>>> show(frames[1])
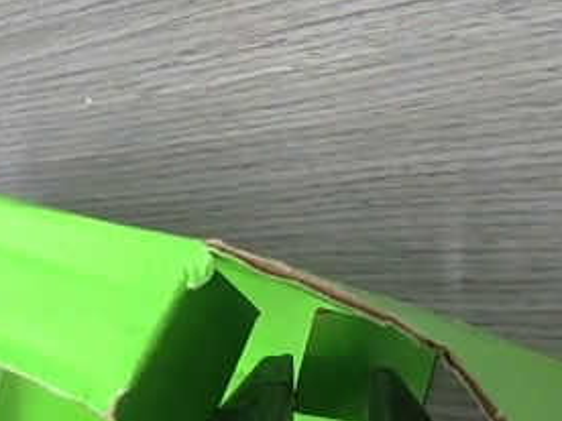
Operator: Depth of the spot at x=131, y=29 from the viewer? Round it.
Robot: Estimated at 0.21 metres.
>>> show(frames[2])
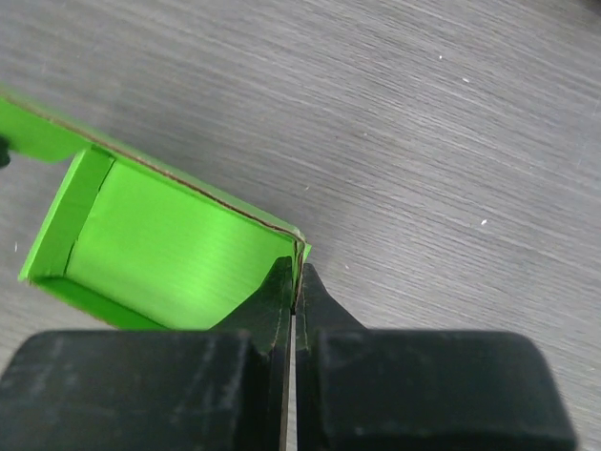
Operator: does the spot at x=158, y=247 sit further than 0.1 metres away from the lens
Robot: yes
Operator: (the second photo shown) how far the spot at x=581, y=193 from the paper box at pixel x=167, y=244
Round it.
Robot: Roughly 0.26 metres.
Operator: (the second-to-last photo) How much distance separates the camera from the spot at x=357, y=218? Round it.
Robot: It's 0.17 metres away.
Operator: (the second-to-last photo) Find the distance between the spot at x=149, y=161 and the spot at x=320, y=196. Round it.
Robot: ~0.05 metres
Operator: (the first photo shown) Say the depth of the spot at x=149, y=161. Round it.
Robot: It's roughly 0.20 metres from the lens.
